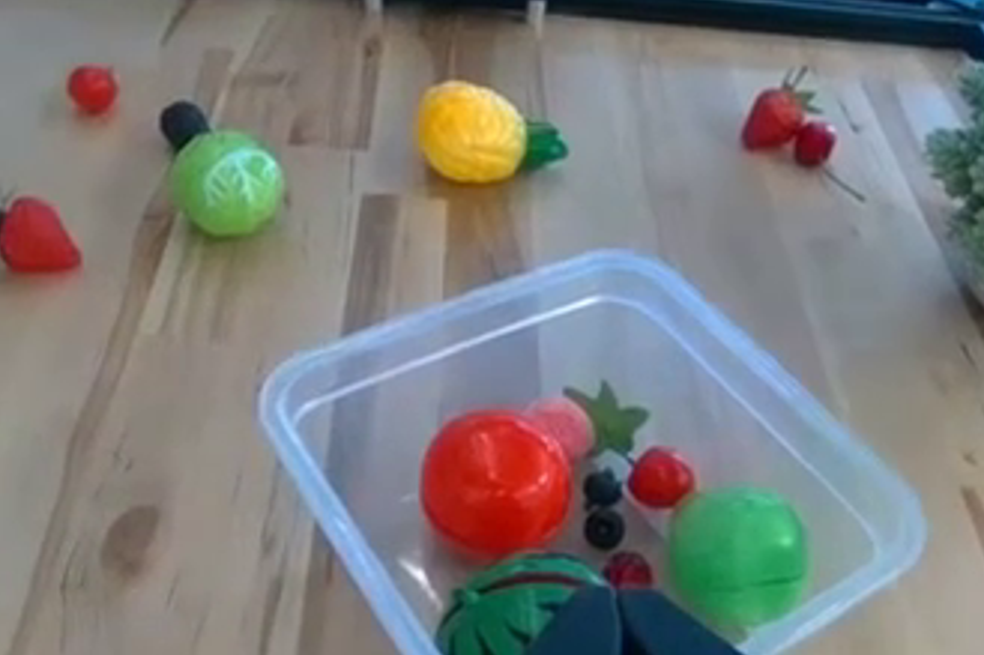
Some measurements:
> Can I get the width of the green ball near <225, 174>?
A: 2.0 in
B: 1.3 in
A
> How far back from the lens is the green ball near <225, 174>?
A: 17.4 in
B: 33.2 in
A
